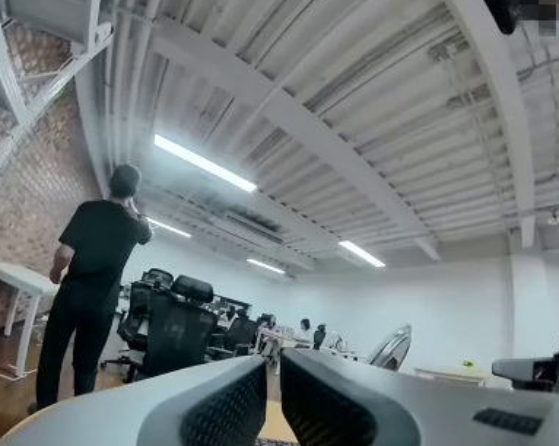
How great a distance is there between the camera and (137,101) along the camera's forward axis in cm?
213.3

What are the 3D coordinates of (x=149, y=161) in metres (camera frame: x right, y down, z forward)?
(-2.043, -1.025, 3.165)

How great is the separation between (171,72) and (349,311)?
194.05 inches

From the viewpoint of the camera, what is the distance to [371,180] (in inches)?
94.94

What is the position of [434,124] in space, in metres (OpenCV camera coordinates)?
(1.428, -0.942, 1.762)

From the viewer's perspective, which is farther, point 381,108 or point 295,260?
point 295,260

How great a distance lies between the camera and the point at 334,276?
4.964m

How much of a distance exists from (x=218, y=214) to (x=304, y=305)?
112.43 inches

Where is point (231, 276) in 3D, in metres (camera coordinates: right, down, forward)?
(-1.054, 1.158, 4.636)

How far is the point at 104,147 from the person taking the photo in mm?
2542

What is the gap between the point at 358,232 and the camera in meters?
3.967

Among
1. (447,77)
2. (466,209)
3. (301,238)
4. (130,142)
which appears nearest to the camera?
(447,77)

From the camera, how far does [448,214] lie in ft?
9.246

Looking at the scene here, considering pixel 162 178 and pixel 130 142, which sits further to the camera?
pixel 162 178

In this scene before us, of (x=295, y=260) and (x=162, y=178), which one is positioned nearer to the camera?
(x=162, y=178)

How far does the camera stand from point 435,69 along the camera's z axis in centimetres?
133.7

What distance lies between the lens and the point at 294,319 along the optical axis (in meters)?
4.791

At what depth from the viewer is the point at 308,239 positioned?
427.8 centimetres

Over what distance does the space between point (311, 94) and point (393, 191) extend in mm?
1592

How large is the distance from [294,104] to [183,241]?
3655mm

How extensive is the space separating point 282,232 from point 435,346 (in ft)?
11.394

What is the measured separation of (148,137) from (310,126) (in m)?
2.192

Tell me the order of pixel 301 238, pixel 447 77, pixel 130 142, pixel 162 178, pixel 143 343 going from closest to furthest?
pixel 447 77
pixel 143 343
pixel 130 142
pixel 162 178
pixel 301 238
